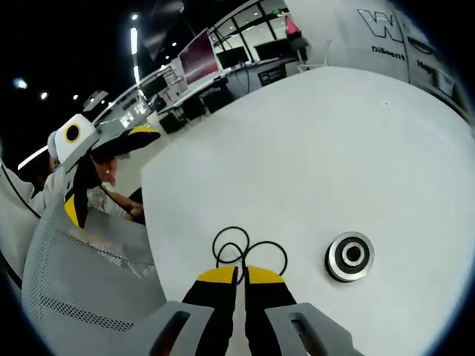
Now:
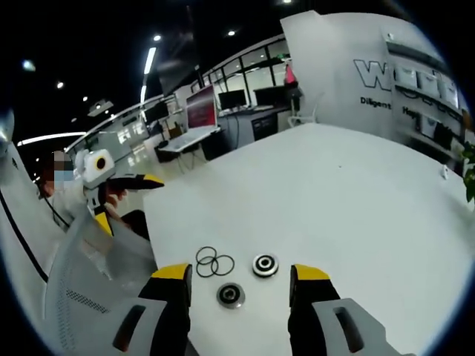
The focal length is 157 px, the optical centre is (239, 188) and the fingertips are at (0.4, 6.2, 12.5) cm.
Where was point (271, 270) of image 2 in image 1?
[363, 269]
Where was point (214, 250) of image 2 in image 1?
[244, 233]
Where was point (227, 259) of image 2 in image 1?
[273, 249]
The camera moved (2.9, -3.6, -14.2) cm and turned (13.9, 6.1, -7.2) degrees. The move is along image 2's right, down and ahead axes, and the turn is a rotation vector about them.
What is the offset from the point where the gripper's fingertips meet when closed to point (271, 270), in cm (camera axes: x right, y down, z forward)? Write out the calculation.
Same point in image 1: (363, 269)
Lens distortion: too large to triangulate
Depth by eye ≈ 21.5 cm
Right of the camera ≈ 4.9 cm
Down from the camera ≈ 12.6 cm
From the fingertips = (right, down, depth) - fingertips = (4.9, 12.6, 21.5) - (0.4, 6.2, 12.5) = (4.5, 6.4, 9.0) cm
Would closing now pinch that exact spot? no
